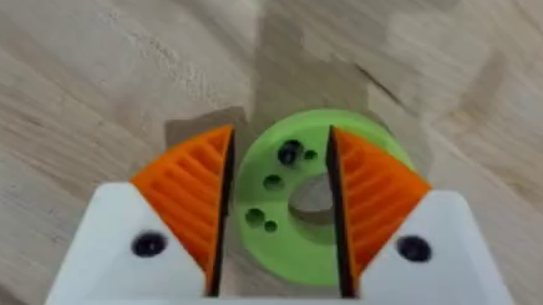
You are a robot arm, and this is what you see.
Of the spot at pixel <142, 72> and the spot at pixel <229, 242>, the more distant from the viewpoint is the spot at pixel <229, 242>.
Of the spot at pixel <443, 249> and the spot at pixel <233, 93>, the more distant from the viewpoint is the spot at pixel <233, 93>.
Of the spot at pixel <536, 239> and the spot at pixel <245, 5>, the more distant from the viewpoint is the spot at pixel <536, 239>.
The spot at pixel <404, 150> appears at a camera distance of 227 mm.
